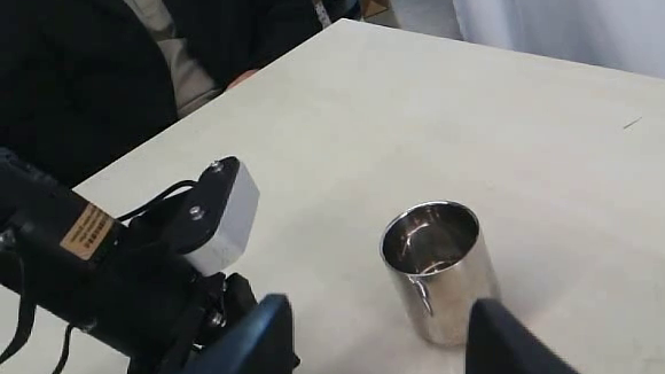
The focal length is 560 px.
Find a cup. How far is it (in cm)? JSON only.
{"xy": [433, 251], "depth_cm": 38.0}
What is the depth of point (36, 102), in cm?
99.0
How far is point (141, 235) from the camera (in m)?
0.30
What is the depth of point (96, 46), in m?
1.00
